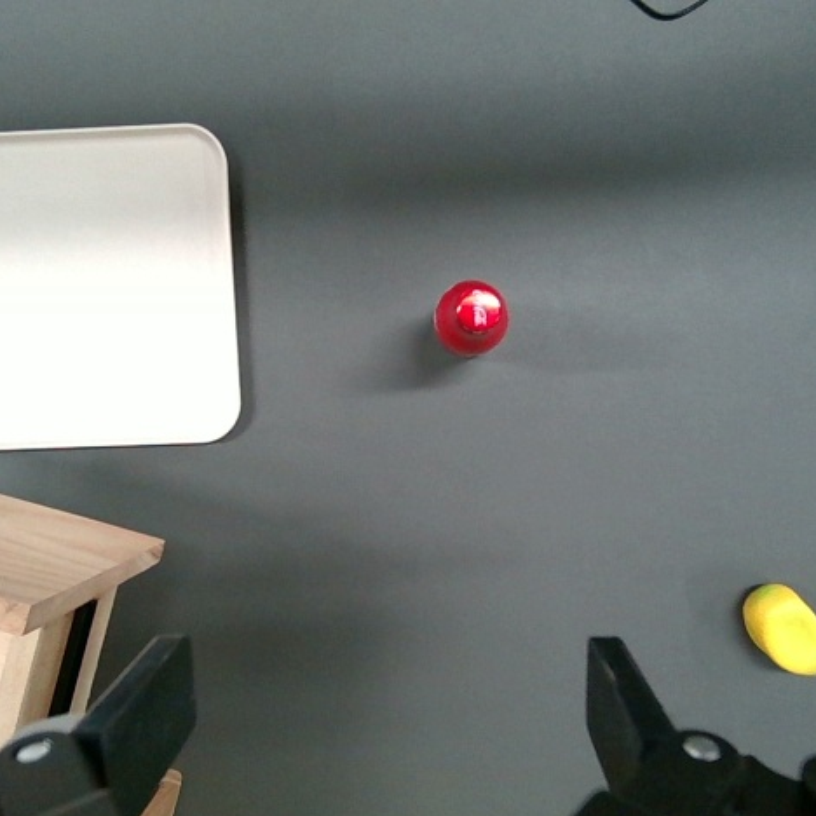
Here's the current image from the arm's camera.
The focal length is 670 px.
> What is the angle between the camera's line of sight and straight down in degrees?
3
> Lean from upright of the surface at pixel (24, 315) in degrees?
90
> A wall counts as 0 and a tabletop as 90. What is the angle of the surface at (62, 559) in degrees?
1
